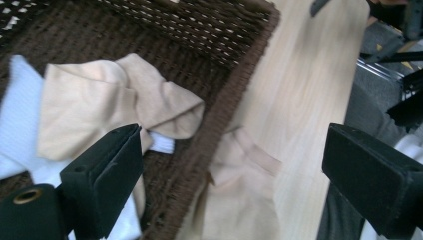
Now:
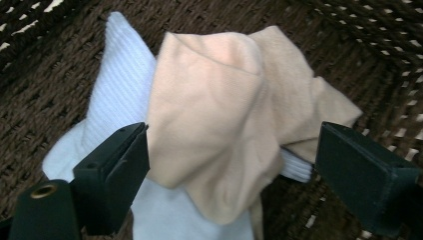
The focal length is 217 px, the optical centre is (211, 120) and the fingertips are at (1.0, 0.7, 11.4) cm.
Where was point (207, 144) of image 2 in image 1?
[81, 128]
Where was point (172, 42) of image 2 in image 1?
[53, 69]
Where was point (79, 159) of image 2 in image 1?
out of view
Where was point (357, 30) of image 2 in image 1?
[199, 51]
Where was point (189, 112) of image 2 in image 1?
[68, 110]
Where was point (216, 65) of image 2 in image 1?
[85, 80]
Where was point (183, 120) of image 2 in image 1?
[64, 116]
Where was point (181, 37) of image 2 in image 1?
[61, 66]
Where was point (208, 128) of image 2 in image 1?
[82, 119]
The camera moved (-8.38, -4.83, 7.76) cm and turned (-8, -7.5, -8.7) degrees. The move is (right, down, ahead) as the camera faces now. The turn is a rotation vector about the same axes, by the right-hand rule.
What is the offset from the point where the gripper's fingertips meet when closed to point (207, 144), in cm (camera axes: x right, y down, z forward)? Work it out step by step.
Same point in image 1: (81, 128)
Lens distortion: small
Corrected for the turn = (81, 128) rotated by (8, 7.5, 8.7) degrees = (118, 82)
Parallax in x = 118 - 207 = -89 px
Pixels from centre = 118 - 211 = -93 px
Depth = (focal length * move right - pixels from centre * move ahead) / parallax = (217 * (-8.38) - (-93) * 7.76) / (-89) = (-1818.46 - (-721.68)) / (-89) = -1096.78 / (-89) = 12.3 cm
Right of the camera = (x - centre x) * depth / focal length = (207 - 211) * 12.3 / 217 = -0.2 cm
Down from the camera = (y - centre y) * depth / focal length = (144 - 120) * 12.3 / 217 = 1.4 cm
From the fingertips = (right, down, depth) - fingertips = (-0.2, 1.4, 12.3) - (1.0, 0.7, 11.4) = (-1.2, 0.7, 0.9) cm
If I closed now, would that point be between the fingertips? maybe
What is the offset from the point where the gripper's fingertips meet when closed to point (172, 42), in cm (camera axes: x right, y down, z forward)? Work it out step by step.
Same point in image 1: (53, 69)
Lens distortion: small
Corrected for the turn = (53, 69) rotated by (8, 7.5, 8.7) degrees = (98, 20)
Parallax in x = 98 - 172 = -74 px
Pixels from centre = 98 - 211 = -113 px
Depth = (focal length * move right - pixels from centre * move ahead) / parallax = (217 * (-8.38) - (-113) * 7.76) / (-74) = (-1818.46 - (-876.88)) / (-74) = -941.58 / (-74) = 12.7 cm
Right of the camera = (x - centre x) * depth / focal length = (172 - 211) * 12.7 / 217 = -2.3 cm
Down from the camera = (y - centre y) * depth / focal length = (42 - 120) * 12.7 / 217 = -4.6 cm
From the fingertips = (right, down, depth) - fingertips = (-2.3, -4.6, 12.7) - (1.0, 0.7, 11.4) = (-3.3, -5.3, 1.3) cm
If I closed now, would that point be between the fingertips? no
